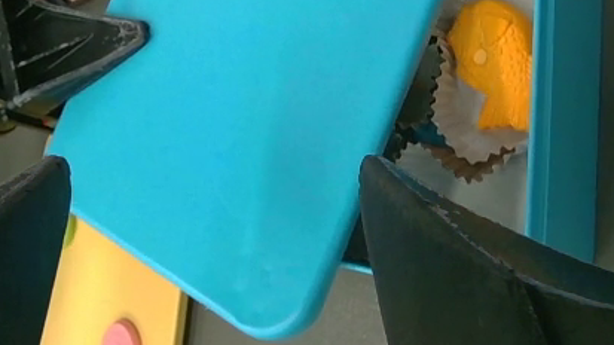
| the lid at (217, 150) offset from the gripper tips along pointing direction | 6.8cm |
